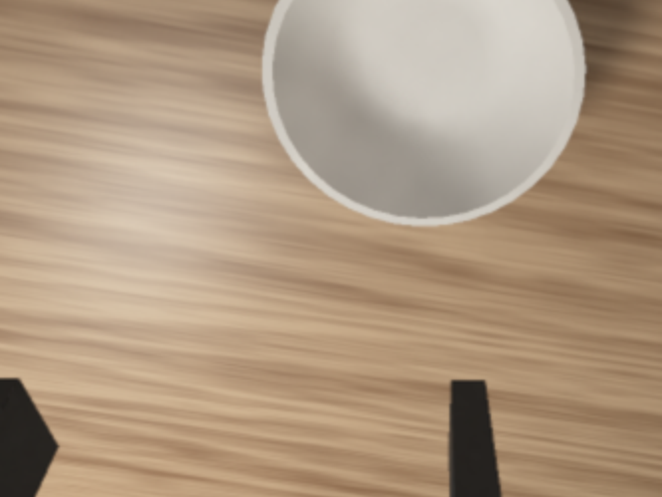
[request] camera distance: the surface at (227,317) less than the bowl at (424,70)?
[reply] No
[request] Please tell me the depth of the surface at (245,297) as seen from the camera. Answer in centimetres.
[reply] 30.6
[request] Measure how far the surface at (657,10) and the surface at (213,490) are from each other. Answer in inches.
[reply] 12.5
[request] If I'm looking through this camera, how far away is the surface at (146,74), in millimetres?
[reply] 253
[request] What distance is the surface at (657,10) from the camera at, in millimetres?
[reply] 216
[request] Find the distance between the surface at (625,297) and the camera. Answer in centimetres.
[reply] 28.0
